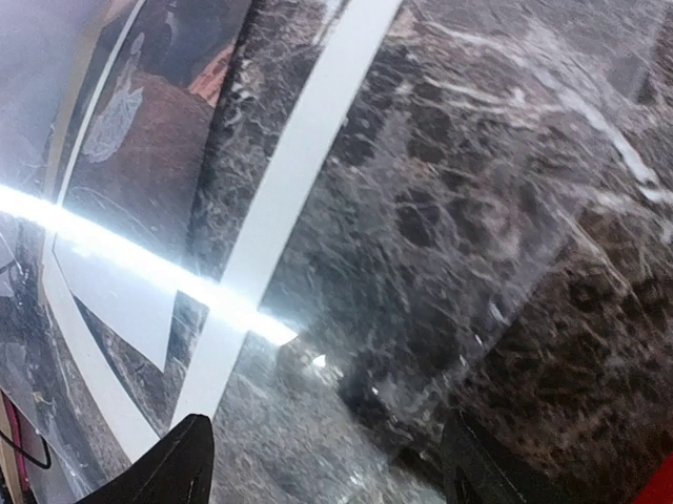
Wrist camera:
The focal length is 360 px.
camera proximity pixel (399, 147) vs pixel (303, 75) ... pixel (399, 147)
pixel (120, 61) distance to camera ... 10.0 inches
pixel (245, 266) minus pixel (579, 234) depth ... 2.5 inches
range to pixel (506, 438) ... 3.4 inches
depth to pixel (591, 398) ... 3.0 inches
true distance pixel (591, 398) to pixel (120, 61) ... 14.9 inches
